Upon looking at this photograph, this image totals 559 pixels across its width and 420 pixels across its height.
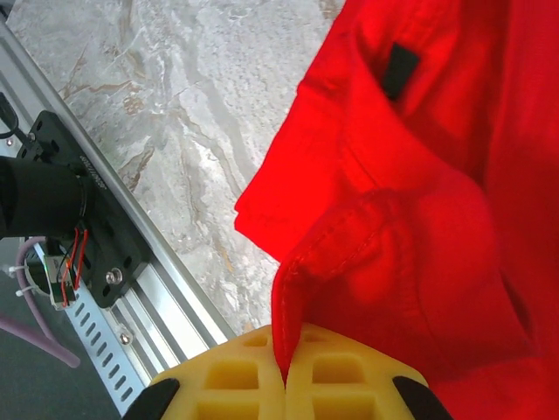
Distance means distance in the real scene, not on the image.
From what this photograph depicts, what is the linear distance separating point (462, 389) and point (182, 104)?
0.814 feet

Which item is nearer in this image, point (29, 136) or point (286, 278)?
point (286, 278)

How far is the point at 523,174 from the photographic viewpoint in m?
0.15

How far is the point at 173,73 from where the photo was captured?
26.7cm

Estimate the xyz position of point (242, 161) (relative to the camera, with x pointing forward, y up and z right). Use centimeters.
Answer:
(23.6, 3.4, -2.6)

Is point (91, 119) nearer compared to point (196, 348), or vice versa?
point (196, 348)

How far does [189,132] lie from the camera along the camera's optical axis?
10.15 inches

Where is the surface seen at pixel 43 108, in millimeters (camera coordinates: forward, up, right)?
(345, 104, -243)

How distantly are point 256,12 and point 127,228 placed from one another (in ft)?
0.62

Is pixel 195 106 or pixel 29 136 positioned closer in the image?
pixel 195 106

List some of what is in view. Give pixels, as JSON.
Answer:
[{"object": "cloth", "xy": [437, 174]}]

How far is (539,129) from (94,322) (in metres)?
0.34

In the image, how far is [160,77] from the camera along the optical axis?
273 mm

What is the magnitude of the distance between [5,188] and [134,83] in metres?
0.12

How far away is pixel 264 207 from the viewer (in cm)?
20.5

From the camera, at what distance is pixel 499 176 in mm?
151

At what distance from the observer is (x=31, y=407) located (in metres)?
0.32

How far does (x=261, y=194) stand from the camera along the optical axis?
20.6cm
